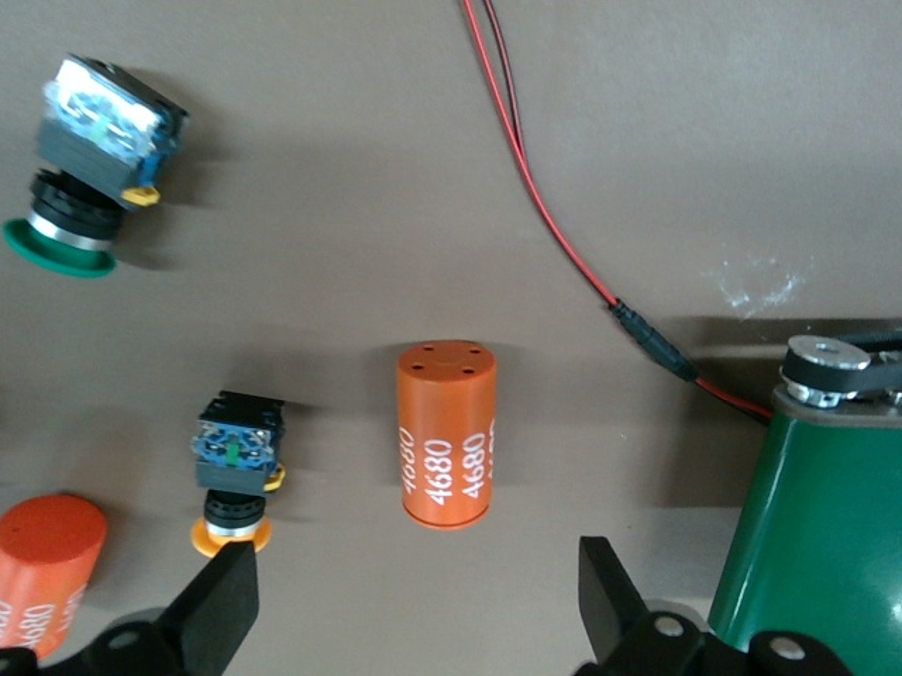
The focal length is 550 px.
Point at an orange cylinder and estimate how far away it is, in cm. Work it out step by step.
Position in the image: (450, 438)
Edges: (446, 341), (446, 528)
Size in the image = 528 - 341 = 187 px
Physical size: about 8.8 cm
Depth = focal length * physical size / size in the image = 550 * 8.8 / 187 = 25.9 cm
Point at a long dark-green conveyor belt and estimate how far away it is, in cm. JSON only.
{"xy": [819, 535], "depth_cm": 23.7}
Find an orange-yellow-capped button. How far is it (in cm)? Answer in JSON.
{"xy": [237, 465], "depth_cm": 25.7}
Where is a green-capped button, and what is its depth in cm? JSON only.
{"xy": [88, 169], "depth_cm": 20.4}
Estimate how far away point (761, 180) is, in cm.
24.0
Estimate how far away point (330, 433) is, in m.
0.285
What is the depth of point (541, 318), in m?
0.263
